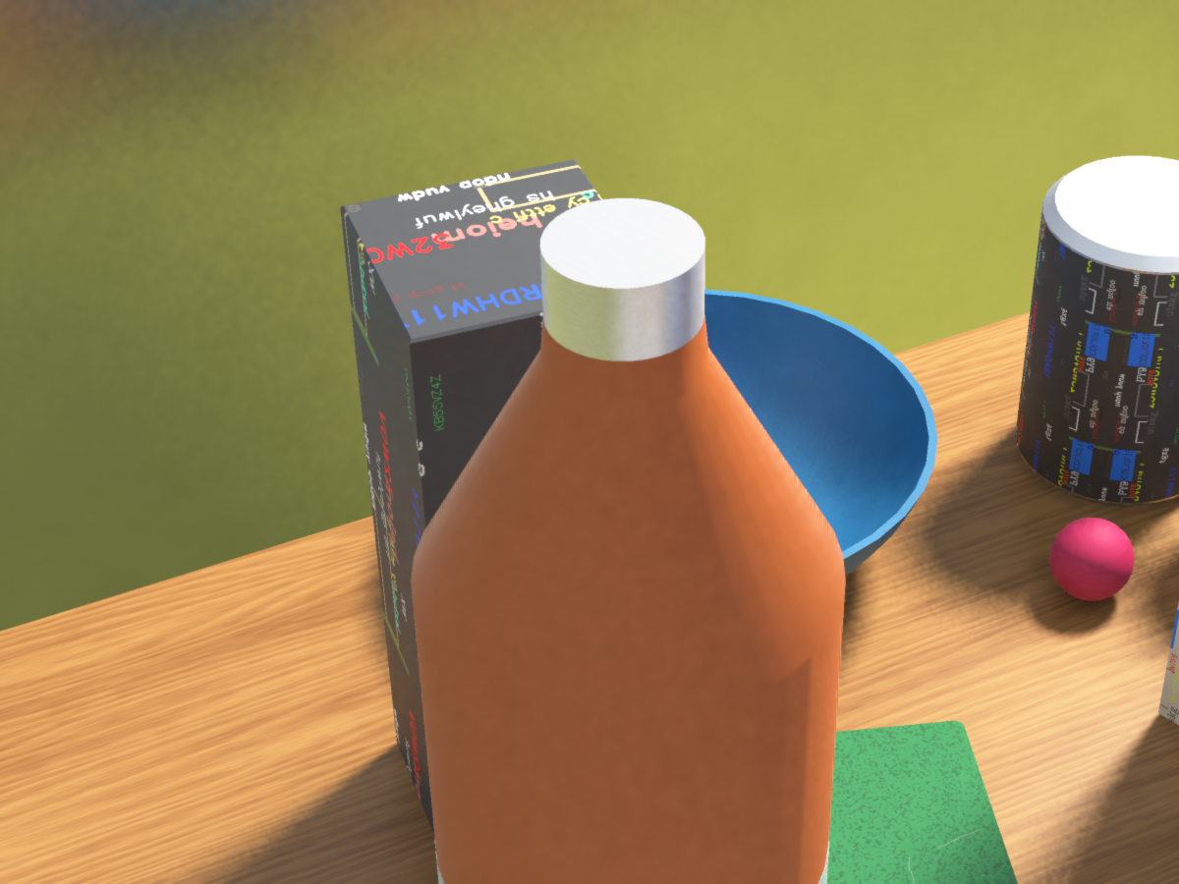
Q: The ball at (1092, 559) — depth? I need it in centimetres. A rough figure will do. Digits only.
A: 77
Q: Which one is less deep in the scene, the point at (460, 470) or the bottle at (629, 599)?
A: bottle at (629, 599)
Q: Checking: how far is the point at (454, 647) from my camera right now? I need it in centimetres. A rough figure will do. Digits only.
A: 44
